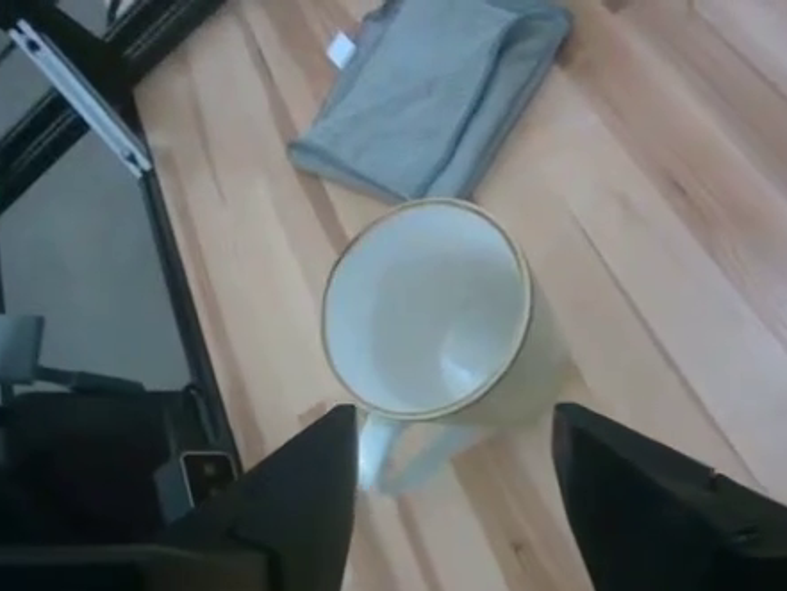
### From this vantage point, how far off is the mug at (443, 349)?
34.9 centimeters.

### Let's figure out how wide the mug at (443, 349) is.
9.1 centimeters.

